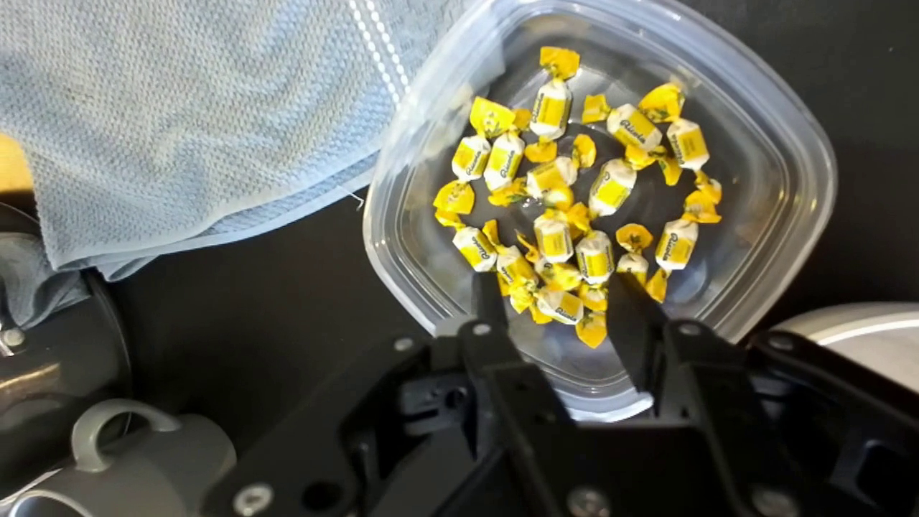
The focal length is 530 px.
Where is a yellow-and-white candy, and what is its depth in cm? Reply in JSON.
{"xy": [614, 184], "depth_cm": 24.7}
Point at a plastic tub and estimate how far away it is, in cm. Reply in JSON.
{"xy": [646, 44], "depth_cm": 20.3}
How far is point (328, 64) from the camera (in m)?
0.276
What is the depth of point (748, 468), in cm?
7.4
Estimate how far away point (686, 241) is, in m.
0.250
